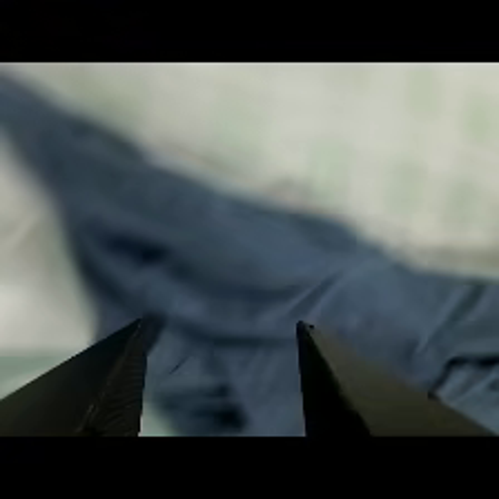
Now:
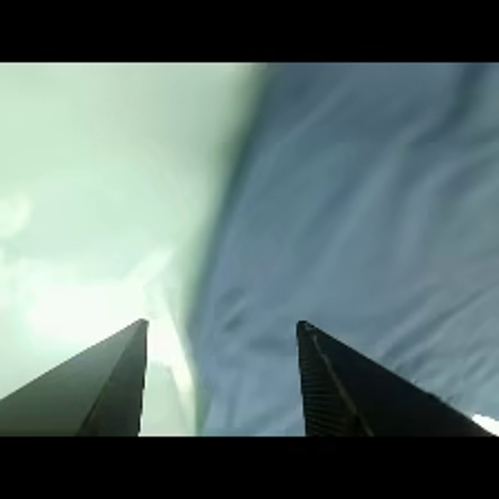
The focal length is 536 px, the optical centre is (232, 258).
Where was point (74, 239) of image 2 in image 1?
out of view
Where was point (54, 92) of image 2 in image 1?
out of view
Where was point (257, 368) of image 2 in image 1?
out of view
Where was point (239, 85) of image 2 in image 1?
out of view
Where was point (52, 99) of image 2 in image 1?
out of view
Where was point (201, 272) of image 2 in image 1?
out of view
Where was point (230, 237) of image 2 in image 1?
out of view
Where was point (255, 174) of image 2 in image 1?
out of view
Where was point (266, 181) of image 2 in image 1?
out of view
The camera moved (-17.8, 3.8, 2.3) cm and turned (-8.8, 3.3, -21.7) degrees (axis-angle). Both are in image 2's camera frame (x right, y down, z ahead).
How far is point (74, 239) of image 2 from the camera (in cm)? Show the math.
Match in image 1: out of view, so can't triangulate
Depth ≈ 20.9 cm
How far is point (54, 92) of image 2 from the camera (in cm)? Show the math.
Match in image 1: out of view, so can't triangulate
Depth ≈ 17.4 cm
